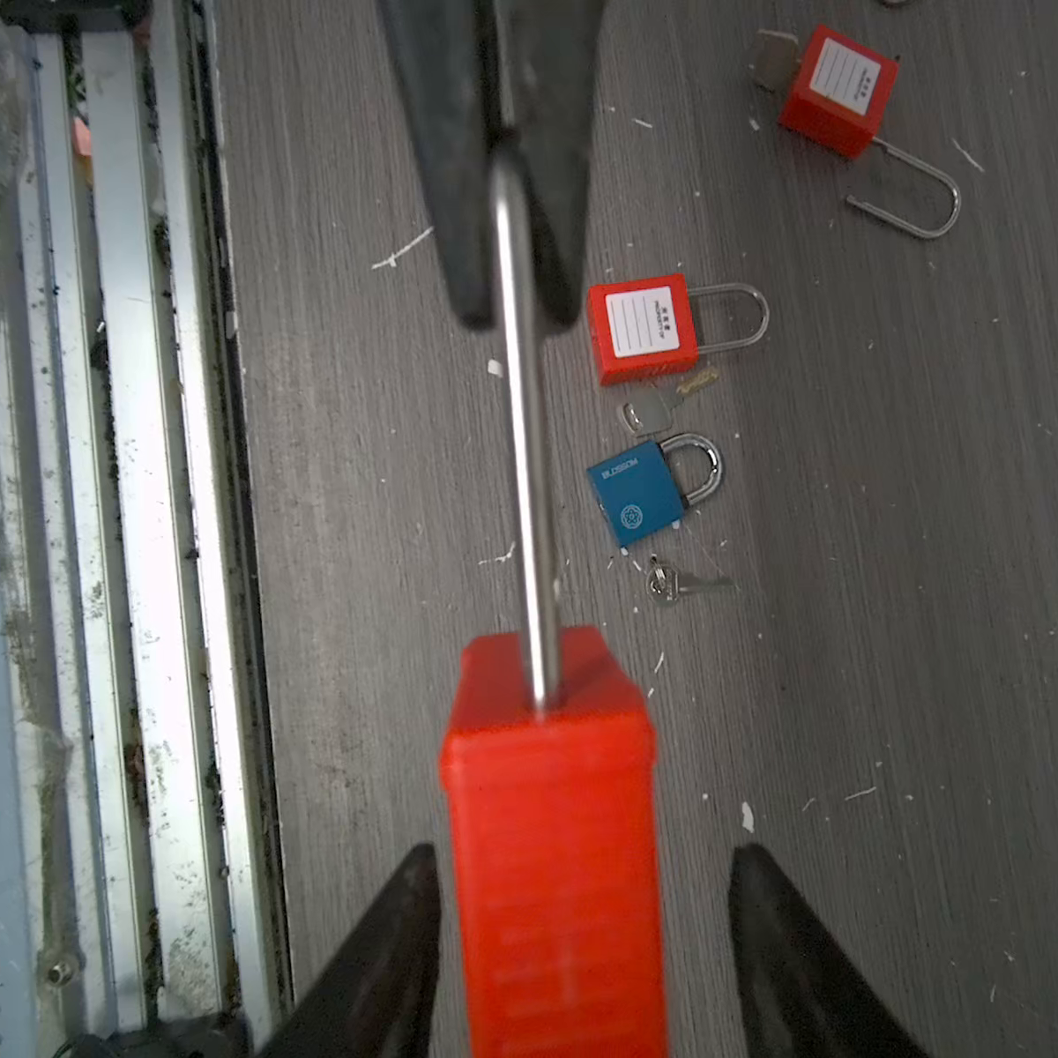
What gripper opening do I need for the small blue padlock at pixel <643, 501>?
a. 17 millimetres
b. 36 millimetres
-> b. 36 millimetres
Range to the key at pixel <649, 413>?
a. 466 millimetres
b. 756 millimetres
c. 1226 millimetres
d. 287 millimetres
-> d. 287 millimetres
